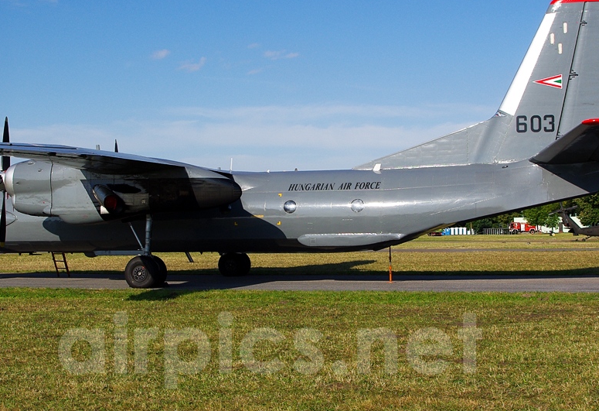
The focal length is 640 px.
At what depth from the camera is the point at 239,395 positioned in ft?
23.5

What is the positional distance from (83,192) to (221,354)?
11.0 m

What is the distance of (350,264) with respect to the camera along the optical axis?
2870 cm

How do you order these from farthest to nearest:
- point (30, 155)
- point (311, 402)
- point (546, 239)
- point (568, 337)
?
point (546, 239)
point (30, 155)
point (568, 337)
point (311, 402)

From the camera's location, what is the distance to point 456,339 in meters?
10.2

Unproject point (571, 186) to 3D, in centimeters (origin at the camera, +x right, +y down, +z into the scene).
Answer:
(709, -48, 1695)

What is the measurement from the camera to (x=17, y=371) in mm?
8161

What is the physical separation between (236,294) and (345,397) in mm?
9346

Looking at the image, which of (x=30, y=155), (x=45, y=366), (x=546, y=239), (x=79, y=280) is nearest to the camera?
(x=45, y=366)

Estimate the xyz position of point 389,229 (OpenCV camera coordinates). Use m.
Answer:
(2.58, 0.69, 18.38)

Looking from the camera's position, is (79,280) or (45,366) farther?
(79,280)

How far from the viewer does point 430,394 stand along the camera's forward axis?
7.18m

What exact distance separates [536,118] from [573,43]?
7.26 ft

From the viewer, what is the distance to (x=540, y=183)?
17.3 m

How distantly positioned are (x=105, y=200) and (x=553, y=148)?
12.0 meters

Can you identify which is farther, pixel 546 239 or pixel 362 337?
pixel 546 239

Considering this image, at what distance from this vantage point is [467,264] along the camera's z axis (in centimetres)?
2792

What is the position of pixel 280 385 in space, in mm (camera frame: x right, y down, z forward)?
(-224, 2143, 7623)

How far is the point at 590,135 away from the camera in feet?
49.6

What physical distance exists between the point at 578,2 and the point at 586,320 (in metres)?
9.85

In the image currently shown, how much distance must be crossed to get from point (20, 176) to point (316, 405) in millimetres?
14920

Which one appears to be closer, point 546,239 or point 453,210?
point 453,210

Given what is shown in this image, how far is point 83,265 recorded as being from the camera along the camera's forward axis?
2975 centimetres
